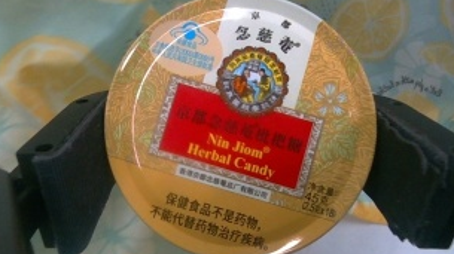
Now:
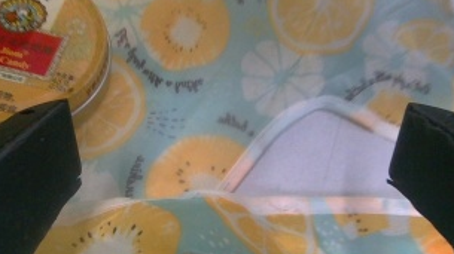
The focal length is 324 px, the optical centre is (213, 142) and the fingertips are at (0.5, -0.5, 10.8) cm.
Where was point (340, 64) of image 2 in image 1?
[376, 69]
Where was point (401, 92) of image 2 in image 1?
[420, 93]
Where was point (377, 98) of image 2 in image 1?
[401, 95]
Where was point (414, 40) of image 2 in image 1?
[434, 57]
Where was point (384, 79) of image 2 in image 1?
[408, 82]
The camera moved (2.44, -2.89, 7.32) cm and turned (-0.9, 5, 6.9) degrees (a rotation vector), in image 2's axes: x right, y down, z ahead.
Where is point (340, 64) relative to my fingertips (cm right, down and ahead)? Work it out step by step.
Match in image 1: (376, 69)
Lens distortion: small, but the parallax is too slight for a reliable depth
Depth ≈ 15.7 cm
Right of the camera = (x - centre x) · depth / focal length = (340 - 213) · 15.7 / 324 = 6.2 cm
Down from the camera = (y - centre y) · depth / focal length = (64 - 142) · 15.7 / 324 = -3.8 cm
Offset = (right, down, depth) - fingertips = (6.2, -3.8, 15.7) - (0.5, -0.5, 10.8) = (5.7, -3.3, 4.9) cm
Between the fingers? no
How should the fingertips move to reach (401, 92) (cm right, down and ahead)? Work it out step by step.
Match in image 1: (420, 93)
Lens distortion: small
Without the rotation = (420, 93) rotated by (0.9, -5, -6.9) degrees = (376, 69)
Shift in x = 376 - 401 = -25 px
Pixels from centre = 376 - 213 = 163 px
Depth = (focal length · move right - pixels from centre · move ahead) / shift = (324 · 2.44 - 163 · 7.32) / (-25) = (790.56 - 1193.16) / (-25) = -402.6 / (-25) = 16.1 cm
Right of the camera = (x - centre x) · depth / focal length = (401 - 213) · 16.1 / 324 = 9.3 cm
Down from the camera = (y - centre y) · depth / focal length = (92 - 142) · 16.1 / 324 = -2.5 cm
Offset = (right, down, depth) - fingertips = (9.3, -2.5, 16.1) - (0.5, -0.5, 10.8) = (8.8, -2.0, 5.3) cm
Between the fingers? no
